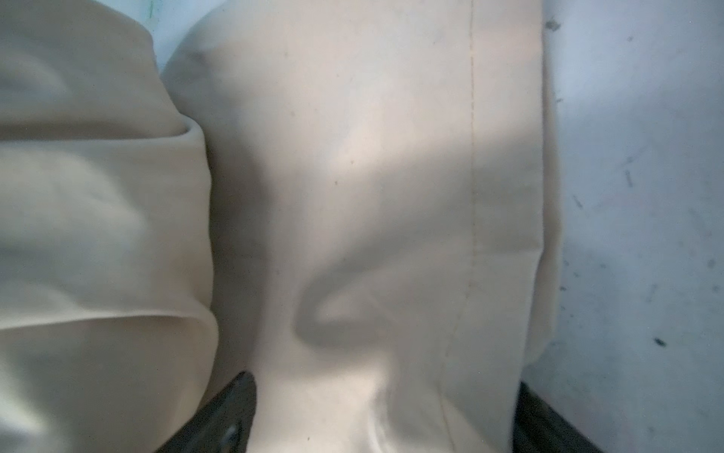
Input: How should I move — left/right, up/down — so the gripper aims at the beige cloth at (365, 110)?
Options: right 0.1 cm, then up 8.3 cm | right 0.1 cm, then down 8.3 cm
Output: right 0.1 cm, then up 8.3 cm
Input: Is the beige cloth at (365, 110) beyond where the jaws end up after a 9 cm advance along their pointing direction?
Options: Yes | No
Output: No
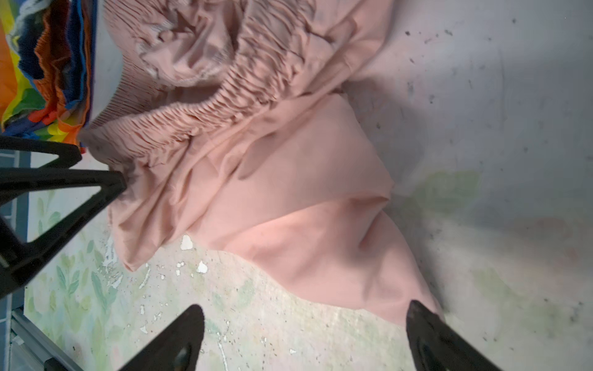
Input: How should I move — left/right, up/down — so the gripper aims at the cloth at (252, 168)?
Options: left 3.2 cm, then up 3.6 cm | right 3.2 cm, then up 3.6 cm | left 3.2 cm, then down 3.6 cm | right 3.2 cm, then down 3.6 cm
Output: left 3.2 cm, then up 3.6 cm
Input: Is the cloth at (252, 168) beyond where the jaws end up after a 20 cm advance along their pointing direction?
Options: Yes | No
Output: No
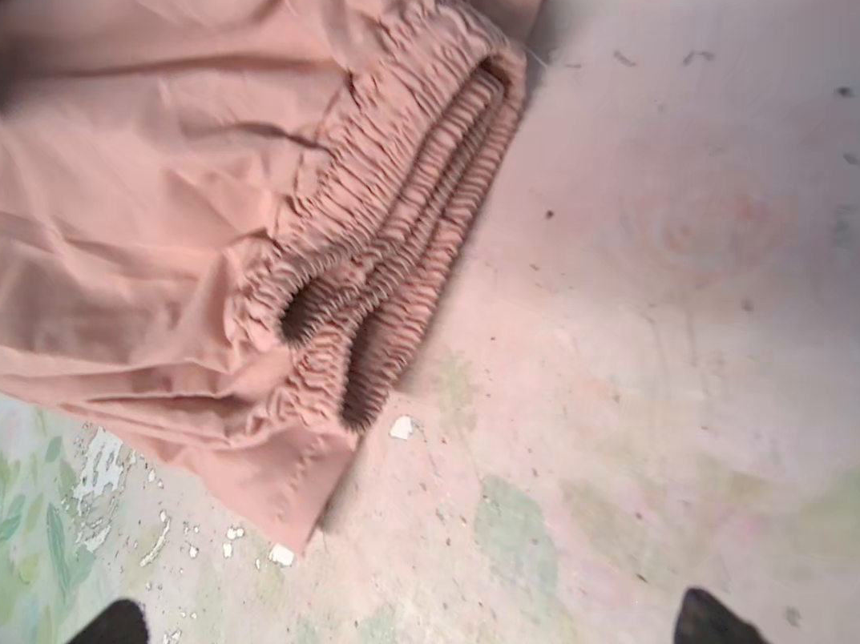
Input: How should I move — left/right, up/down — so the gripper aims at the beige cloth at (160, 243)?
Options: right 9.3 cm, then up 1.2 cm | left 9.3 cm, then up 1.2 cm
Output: left 9.3 cm, then up 1.2 cm
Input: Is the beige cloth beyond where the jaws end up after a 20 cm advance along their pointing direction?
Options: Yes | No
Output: No
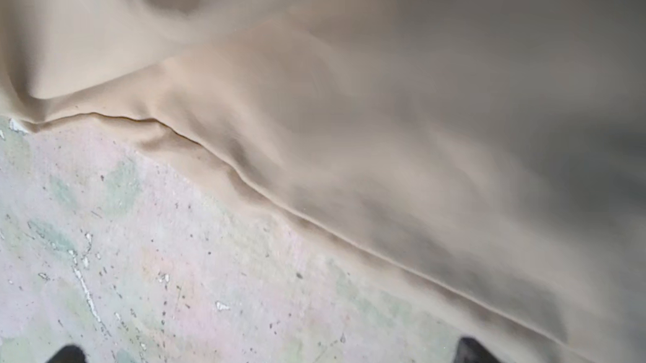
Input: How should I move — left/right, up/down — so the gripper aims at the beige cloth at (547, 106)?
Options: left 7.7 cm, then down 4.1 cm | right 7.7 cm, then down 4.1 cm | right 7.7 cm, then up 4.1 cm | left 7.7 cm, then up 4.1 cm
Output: right 7.7 cm, then up 4.1 cm
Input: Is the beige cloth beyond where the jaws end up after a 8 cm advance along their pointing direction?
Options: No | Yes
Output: No
